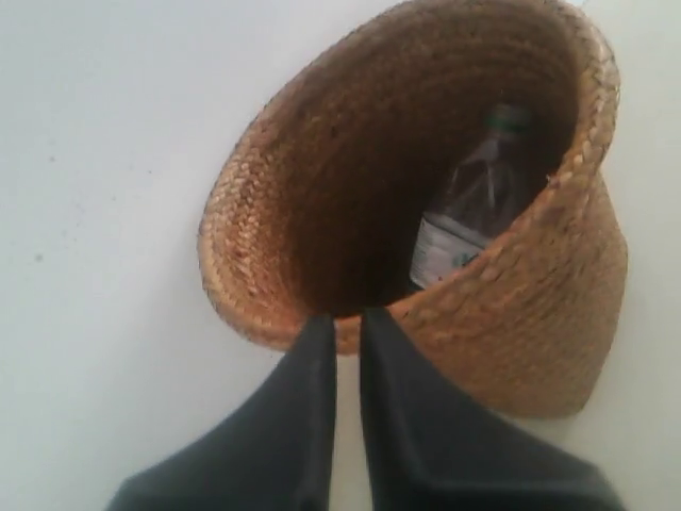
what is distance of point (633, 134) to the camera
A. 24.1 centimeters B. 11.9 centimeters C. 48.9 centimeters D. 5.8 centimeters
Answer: C.
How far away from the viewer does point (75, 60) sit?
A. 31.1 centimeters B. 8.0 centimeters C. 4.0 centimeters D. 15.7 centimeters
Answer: A.
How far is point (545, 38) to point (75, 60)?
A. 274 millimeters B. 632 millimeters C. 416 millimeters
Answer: A.
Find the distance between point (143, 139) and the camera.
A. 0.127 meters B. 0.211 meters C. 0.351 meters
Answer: C.
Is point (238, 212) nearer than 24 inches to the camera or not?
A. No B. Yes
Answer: B.
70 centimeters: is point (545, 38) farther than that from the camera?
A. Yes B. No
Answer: B.
